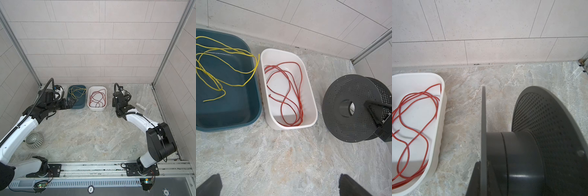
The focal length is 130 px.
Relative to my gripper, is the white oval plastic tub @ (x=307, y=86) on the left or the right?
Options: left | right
right
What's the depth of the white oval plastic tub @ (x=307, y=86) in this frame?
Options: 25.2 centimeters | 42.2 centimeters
42.2 centimeters
